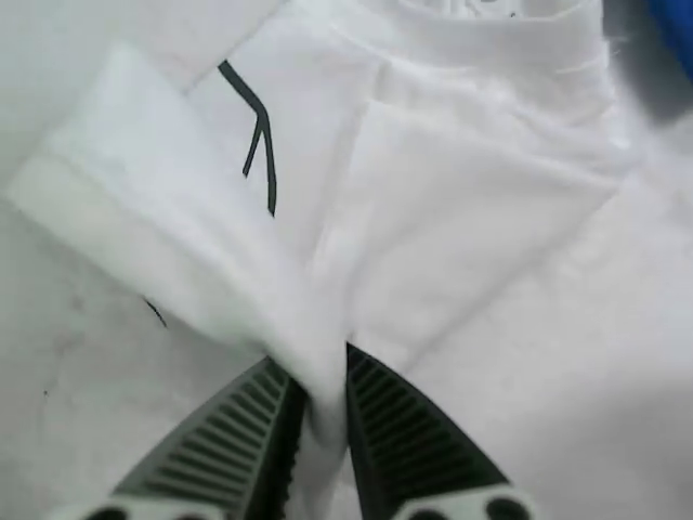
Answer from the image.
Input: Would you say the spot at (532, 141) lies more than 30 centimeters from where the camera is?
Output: No
